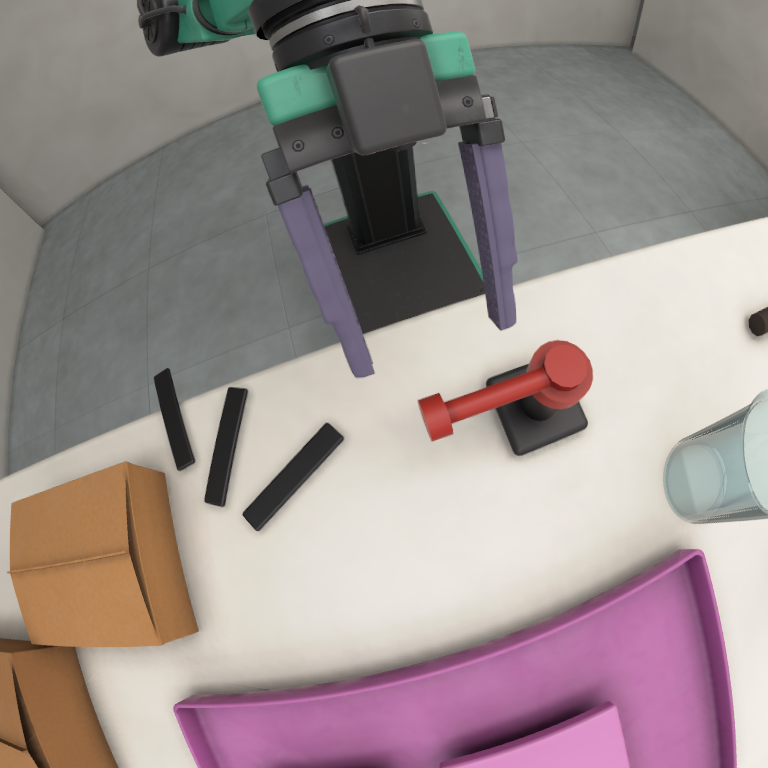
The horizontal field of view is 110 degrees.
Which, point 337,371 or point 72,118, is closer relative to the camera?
point 337,371

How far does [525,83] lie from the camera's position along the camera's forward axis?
5.656 ft

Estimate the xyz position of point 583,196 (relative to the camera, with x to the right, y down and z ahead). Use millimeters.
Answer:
(822, -772, 1376)

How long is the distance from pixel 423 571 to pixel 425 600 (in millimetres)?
26

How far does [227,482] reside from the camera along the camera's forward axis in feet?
1.151

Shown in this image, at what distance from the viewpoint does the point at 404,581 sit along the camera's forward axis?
1.005 ft

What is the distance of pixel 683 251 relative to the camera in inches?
14.89

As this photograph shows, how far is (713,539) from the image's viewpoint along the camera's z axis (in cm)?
27.1

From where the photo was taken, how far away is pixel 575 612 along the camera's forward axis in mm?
258

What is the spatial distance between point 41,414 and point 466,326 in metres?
1.966

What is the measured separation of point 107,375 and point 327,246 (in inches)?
65.20

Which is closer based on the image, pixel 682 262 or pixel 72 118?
pixel 682 262

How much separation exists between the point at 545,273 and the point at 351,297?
0.702m

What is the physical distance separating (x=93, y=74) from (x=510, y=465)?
8.769 ft

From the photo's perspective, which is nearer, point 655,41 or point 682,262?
point 682,262

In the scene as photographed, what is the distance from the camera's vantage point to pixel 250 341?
1.326 m

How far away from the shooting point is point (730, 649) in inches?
8.84

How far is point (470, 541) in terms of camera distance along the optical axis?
0.311 meters

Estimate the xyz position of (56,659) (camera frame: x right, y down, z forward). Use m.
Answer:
(-0.376, 0.316, 0.267)

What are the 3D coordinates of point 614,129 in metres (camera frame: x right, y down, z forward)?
(1.191, -1.315, 1.524)

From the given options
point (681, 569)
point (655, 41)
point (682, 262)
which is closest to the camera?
point (681, 569)

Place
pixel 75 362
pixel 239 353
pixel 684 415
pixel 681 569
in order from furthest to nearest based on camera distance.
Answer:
1. pixel 75 362
2. pixel 239 353
3. pixel 684 415
4. pixel 681 569

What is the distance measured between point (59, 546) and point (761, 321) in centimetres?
78.9
